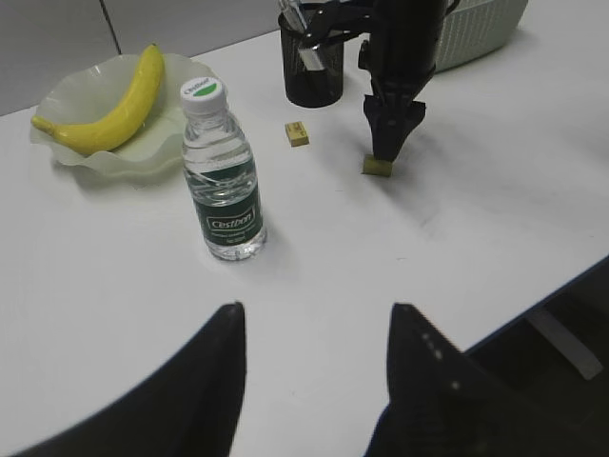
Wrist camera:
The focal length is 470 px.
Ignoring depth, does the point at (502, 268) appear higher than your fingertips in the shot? Yes.
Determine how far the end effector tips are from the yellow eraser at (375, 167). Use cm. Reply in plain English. The yellow eraser at (375, 167) is 40.3 cm away.
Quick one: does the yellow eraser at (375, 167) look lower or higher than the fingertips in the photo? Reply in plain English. In the photo, the yellow eraser at (375, 167) appears higher than the fingertips.
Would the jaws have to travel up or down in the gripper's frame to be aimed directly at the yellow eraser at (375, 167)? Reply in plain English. Move down.
